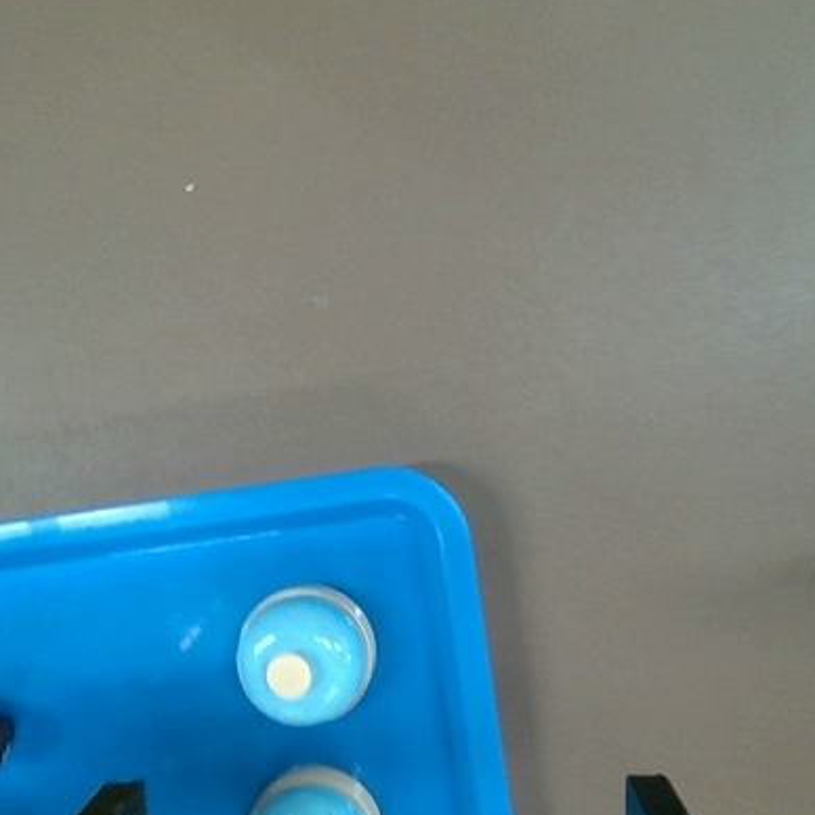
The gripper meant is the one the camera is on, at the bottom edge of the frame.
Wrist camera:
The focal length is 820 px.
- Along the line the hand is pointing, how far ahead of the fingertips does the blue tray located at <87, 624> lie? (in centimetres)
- 23.3 centimetres
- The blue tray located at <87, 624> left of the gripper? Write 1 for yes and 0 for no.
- 1
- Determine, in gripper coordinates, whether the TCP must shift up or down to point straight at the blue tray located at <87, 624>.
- down
